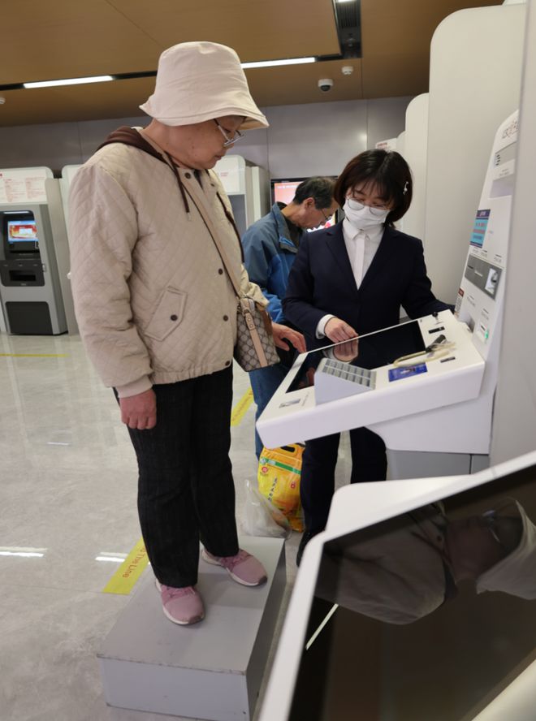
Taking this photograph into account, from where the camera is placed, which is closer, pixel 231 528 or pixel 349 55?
pixel 231 528

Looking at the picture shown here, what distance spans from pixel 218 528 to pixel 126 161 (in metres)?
1.16

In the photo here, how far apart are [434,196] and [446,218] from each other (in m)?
0.10

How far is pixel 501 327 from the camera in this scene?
1165 millimetres

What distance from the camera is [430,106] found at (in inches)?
78.5

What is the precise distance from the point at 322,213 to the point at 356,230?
88cm

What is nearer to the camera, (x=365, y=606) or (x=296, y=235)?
(x=365, y=606)

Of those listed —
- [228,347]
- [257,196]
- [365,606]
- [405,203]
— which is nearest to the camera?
[365,606]

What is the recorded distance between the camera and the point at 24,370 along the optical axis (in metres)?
5.09

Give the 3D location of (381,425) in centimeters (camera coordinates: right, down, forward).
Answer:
(28, 16, 124)

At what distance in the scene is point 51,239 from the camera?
654cm

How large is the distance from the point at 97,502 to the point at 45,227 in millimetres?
4918

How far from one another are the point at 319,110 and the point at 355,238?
5791 mm

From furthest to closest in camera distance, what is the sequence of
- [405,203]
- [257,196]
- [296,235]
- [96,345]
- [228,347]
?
1. [257,196]
2. [296,235]
3. [405,203]
4. [228,347]
5. [96,345]

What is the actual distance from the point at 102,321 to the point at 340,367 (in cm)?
61

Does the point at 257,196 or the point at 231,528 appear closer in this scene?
the point at 231,528

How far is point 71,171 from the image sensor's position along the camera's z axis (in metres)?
6.26

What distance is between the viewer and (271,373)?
8.25 ft

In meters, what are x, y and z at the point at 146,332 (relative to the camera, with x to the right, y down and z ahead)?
(-0.32, -0.07, 1.34)

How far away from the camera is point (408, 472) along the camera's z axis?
50.4 inches

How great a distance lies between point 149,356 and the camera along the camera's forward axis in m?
1.34

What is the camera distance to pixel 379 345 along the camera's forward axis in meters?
1.52

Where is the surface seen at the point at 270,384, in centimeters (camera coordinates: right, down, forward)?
(1, 12, 252)
